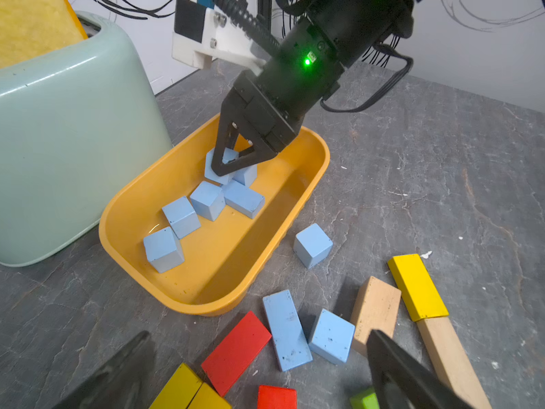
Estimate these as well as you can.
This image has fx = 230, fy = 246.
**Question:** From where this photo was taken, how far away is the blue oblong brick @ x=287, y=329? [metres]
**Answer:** 0.210

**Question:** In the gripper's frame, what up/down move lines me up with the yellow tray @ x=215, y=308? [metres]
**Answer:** down 0.054

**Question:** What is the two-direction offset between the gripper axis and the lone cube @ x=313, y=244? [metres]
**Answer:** right 0.056; down 0.055

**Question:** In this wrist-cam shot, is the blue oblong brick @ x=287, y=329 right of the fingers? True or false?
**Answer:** true

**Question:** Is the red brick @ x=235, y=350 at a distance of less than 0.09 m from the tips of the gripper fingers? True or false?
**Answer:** false

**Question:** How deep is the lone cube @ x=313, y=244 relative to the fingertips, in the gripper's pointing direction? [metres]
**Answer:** 0.137

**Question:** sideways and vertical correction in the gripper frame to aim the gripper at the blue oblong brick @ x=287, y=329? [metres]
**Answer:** right 0.025; down 0.102

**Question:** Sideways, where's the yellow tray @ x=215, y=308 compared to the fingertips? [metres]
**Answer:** left 0.034

